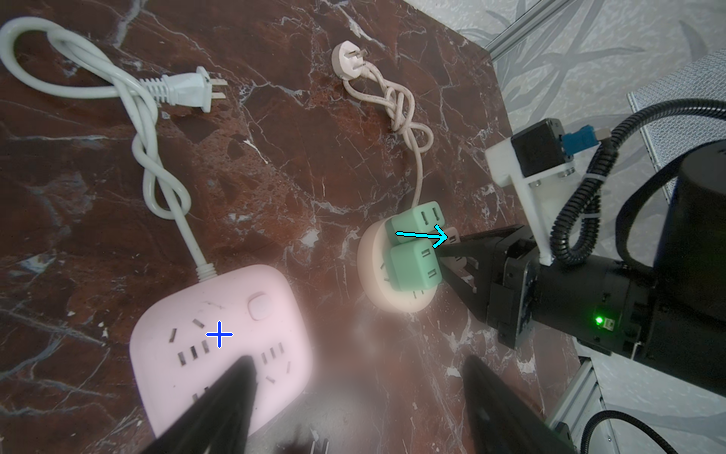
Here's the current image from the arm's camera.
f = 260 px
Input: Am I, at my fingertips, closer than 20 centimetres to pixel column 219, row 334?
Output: yes
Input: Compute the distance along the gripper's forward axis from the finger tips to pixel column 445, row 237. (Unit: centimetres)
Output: 16.2
